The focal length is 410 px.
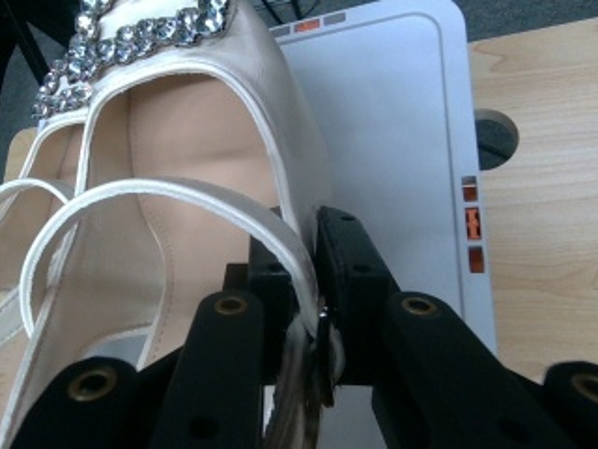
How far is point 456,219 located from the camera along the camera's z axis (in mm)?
159

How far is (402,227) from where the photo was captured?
16.6cm

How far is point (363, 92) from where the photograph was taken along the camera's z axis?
0.593 feet

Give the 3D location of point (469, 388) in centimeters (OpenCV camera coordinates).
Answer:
(2.3, 2.2, 5.6)

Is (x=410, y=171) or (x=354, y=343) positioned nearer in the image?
(x=354, y=343)

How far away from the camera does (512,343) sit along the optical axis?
0.29m

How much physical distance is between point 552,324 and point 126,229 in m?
0.28

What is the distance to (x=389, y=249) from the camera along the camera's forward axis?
16.6cm

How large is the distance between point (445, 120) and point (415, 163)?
0.068 feet

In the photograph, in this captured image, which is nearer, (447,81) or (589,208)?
(447,81)

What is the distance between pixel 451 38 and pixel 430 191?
0.07 metres

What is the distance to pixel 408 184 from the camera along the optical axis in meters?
0.17

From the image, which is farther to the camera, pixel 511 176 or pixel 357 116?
pixel 511 176

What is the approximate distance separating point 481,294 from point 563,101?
23.8cm

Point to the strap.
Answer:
(290, 246)

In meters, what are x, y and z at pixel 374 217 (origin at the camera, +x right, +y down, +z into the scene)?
(0.031, -0.003, 0.170)

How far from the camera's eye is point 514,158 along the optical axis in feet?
1.04

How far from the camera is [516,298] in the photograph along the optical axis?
0.980 feet
